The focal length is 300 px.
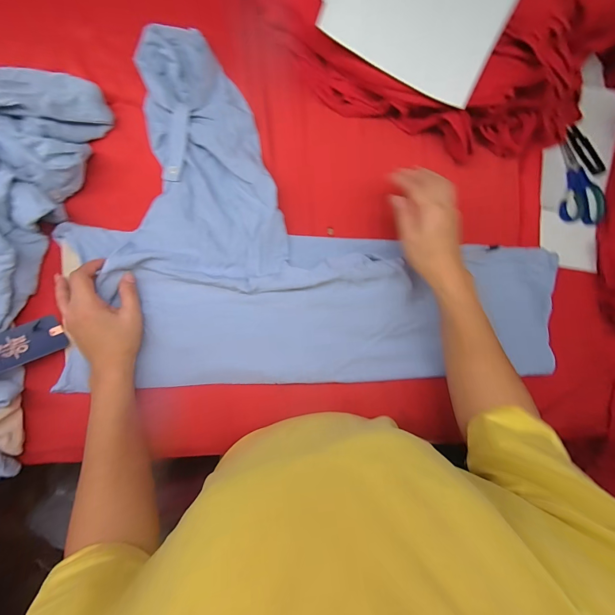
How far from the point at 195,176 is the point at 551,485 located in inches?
19.00

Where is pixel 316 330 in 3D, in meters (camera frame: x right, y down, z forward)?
(0.012, 0.031, 0.398)

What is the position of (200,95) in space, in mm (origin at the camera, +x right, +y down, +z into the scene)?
(-139, -275, 385)

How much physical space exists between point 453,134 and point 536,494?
0.43 metres

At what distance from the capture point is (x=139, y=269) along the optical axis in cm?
36.6

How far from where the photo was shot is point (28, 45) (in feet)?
1.26

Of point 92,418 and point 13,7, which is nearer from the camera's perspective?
point 92,418

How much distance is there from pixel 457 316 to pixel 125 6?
0.59 m

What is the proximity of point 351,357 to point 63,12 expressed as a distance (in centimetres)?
59.5

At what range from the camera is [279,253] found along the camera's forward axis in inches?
15.77

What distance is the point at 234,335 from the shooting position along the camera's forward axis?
386 mm

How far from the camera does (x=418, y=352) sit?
440mm

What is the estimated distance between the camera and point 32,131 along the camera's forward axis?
33.3cm

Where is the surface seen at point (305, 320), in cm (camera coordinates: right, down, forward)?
(-0.3, 1.7, 39.5)

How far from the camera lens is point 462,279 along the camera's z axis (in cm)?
33.3

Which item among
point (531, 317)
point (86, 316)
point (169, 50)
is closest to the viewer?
point (86, 316)

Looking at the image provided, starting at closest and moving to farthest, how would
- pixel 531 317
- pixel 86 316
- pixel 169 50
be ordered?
pixel 86 316 < pixel 169 50 < pixel 531 317

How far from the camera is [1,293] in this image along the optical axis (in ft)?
1.10

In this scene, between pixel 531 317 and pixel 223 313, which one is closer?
pixel 223 313

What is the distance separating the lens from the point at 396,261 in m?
0.41

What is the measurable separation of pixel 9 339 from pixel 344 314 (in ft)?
1.32

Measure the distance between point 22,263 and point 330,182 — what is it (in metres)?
0.40
